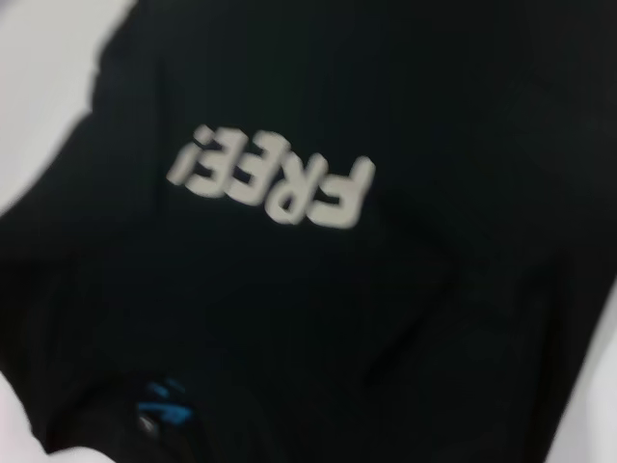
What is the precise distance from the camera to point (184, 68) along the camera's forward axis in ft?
1.69

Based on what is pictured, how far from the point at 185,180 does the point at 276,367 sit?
0.18 metres

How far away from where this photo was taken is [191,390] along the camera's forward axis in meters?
0.37

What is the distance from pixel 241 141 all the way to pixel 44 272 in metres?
0.21

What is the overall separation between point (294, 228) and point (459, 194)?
109 millimetres

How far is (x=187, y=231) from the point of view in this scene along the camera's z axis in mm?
431

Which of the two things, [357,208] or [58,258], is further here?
[58,258]

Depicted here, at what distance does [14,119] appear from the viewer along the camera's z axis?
0.64 metres

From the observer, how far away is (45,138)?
589 millimetres

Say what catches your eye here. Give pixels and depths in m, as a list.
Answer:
- lettering (274, 178): 0.407 m

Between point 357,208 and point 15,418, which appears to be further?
point 15,418

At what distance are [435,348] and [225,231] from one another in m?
0.18

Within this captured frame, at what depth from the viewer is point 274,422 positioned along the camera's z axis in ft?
1.08

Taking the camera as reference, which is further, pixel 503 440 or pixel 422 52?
pixel 422 52

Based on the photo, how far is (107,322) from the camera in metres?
0.43

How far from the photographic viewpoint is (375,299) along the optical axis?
12.93 inches

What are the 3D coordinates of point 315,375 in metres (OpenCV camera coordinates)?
(0.000, 0.081, 0.329)

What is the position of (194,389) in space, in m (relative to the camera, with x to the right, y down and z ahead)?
(-0.076, 0.099, 0.370)
